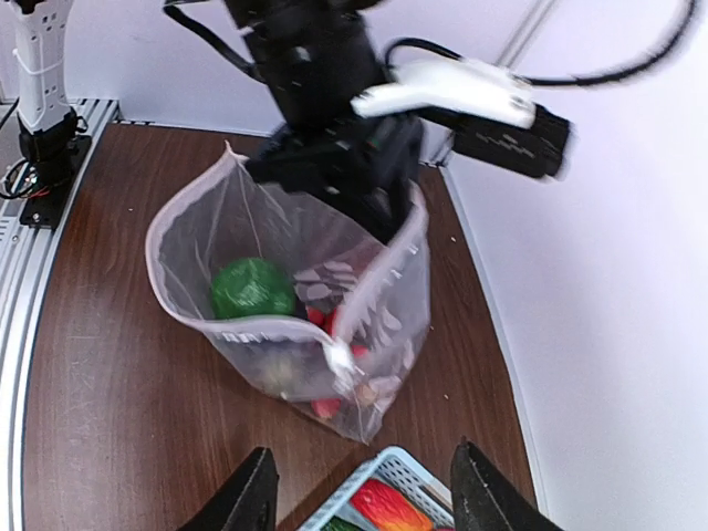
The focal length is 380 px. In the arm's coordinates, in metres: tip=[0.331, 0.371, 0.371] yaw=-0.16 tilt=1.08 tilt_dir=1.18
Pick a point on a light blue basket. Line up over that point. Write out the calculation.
Light blue basket: at (394, 467)
Going straight down, the gripper lands at: (244, 482)
Offset right in the picture ≈ 0.160 m
Offset up in the picture ≈ 0.023 m
Picture right, in the arm's axes = (cos(yaw), sin(yaw)) = (cos(-0.16), sin(-0.16)) = (0.987, -0.159)
Picture up, in the arm's axes = (-sin(yaw), cos(yaw)) = (0.159, 0.987)
Move = offset right × picture right + offset up × picture up = 0.160 × (0.987, -0.159) + 0.023 × (0.159, 0.987) = (0.162, -0.003) m
New position = tip + move = (0.331, 0.371) + (0.162, -0.003) = (0.493, 0.368) m
Distance to move = √(0.162² + (-0.003)²) = 0.162 m
Already lined up (within 0.02 m)? 0.162 ≥ 0.02, so no
